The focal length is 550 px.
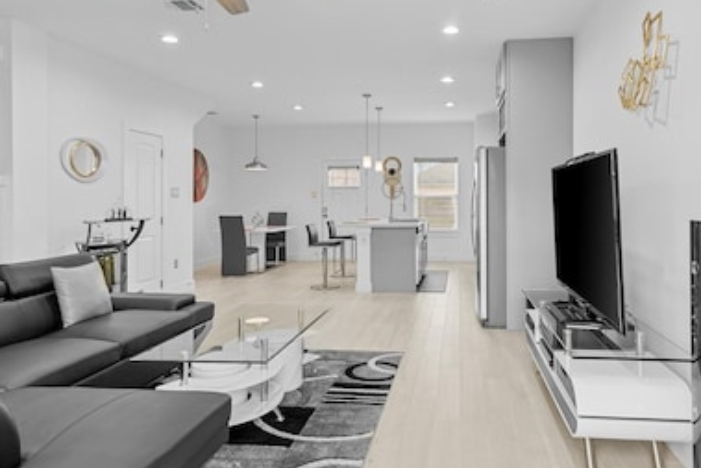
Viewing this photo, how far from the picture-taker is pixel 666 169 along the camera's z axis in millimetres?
2565

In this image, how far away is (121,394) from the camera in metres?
2.27

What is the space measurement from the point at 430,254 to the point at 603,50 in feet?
23.7

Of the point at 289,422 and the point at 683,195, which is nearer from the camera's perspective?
the point at 683,195

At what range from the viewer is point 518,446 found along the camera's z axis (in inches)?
108

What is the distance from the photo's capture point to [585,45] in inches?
167

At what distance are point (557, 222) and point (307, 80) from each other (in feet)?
14.2

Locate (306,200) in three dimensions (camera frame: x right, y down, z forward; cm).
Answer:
(-84, -70, 1129)

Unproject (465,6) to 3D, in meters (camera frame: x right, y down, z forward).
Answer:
(0.90, -1.78, 4.13)

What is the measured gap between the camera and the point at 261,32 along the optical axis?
502cm

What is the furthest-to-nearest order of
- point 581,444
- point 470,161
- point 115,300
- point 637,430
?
point 470,161, point 115,300, point 581,444, point 637,430

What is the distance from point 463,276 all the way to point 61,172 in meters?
5.59

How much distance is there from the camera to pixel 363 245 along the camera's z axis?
742 centimetres

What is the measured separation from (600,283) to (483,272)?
8.77ft

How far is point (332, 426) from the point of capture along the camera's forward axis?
308 centimetres

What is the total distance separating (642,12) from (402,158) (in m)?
7.92

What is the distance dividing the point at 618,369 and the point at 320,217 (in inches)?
354

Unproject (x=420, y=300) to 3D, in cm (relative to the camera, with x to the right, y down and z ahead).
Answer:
(88, 79, 672)

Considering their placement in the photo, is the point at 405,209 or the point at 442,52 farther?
the point at 405,209

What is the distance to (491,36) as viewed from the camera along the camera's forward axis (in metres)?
4.86

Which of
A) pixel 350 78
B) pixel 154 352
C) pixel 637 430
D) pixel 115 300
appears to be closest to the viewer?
pixel 637 430

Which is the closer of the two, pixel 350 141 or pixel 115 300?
pixel 115 300

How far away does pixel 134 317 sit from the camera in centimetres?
379
